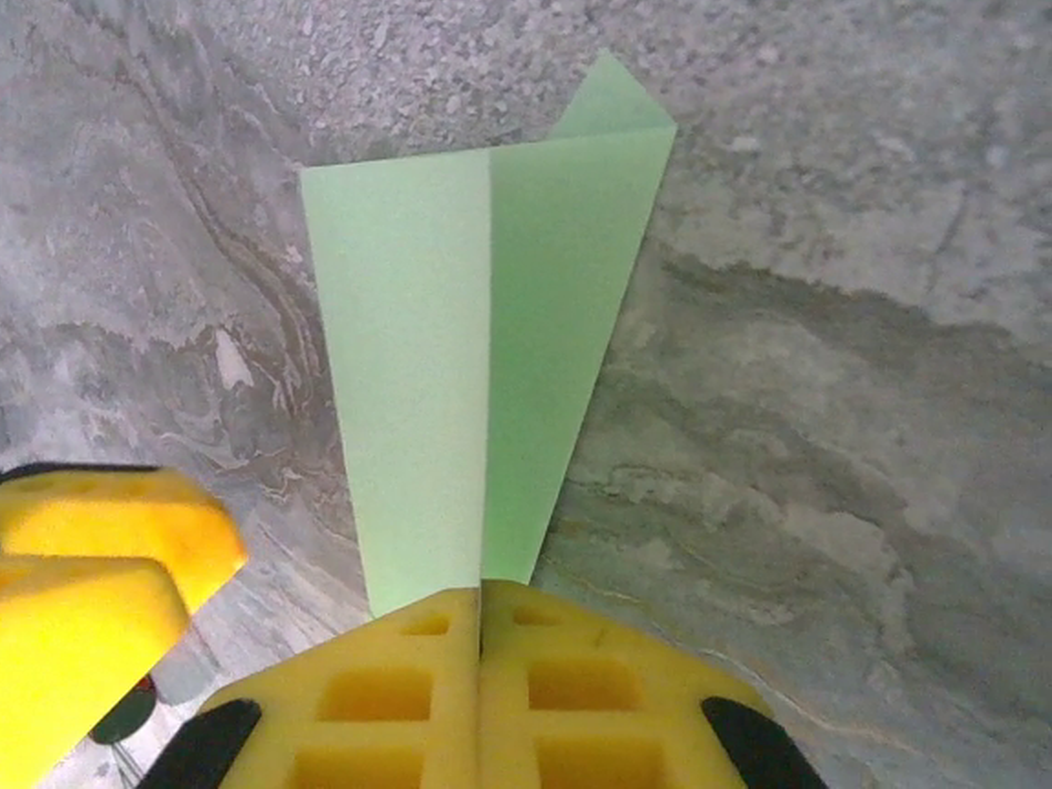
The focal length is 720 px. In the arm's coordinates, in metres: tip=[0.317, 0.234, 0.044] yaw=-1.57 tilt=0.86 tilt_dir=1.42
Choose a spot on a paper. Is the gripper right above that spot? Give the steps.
Paper: at (472, 268)
Going straight down, the gripper lands at: (614, 538)
Offset right in the image ≈ -0.029 m
Offset up in the image ≈ 0.038 m
Image right, in the arm's axes = (cos(yaw), sin(yaw)) = (cos(-1.57), sin(-1.57)) = (0.001, -1.000)
Image up, in the arm's axes = (-sin(yaw), cos(yaw)) = (1.000, 0.001)
Move = offset right × image right + offset up × image up = -0.029 × (0.001, -1.000) + 0.038 × (1.000, 0.001) = (0.038, 0.029) m
Target = tip + move = (0.317, 0.234) + (0.038, 0.029) = (0.355, 0.263) m
Distance to move = √(0.038² + 0.029²) = 0.048 m
Lined up (within 0.02 m)? 0.048 ≥ 0.02, so no
